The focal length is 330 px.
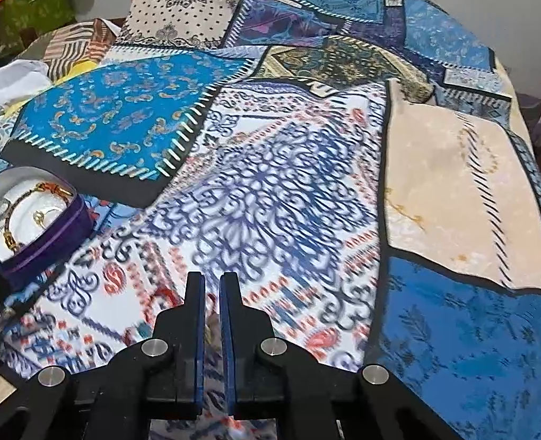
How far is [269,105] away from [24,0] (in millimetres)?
1537

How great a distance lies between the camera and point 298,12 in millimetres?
543

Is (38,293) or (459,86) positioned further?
(459,86)

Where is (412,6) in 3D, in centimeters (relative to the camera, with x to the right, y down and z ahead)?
(34.5, -45.7, 56.9)

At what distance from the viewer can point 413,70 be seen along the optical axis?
1.362 feet

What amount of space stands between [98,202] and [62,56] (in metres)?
0.940

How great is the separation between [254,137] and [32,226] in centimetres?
17.8

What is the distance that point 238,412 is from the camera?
7.0 centimetres

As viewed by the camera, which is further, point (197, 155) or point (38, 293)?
point (197, 155)

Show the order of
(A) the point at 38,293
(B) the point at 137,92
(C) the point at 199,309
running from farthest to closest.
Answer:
1. (B) the point at 137,92
2. (A) the point at 38,293
3. (C) the point at 199,309

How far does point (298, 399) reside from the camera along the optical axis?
0.214 feet

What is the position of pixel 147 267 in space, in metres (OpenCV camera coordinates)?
(-0.062, 0.025, 0.159)

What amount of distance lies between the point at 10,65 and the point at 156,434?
1058 mm

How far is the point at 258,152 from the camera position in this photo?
0.668 ft

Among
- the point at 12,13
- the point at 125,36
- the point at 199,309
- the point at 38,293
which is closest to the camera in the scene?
the point at 199,309

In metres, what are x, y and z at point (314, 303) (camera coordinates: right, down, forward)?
(0.022, 0.039, 0.151)

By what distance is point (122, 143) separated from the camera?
10.56 inches

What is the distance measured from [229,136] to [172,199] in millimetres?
110

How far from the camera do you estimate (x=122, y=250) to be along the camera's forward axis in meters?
0.163

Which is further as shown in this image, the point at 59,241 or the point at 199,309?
the point at 59,241

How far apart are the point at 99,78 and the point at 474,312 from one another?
0.411 meters

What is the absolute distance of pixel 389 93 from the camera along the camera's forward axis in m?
0.259

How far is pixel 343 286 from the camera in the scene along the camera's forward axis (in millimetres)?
156
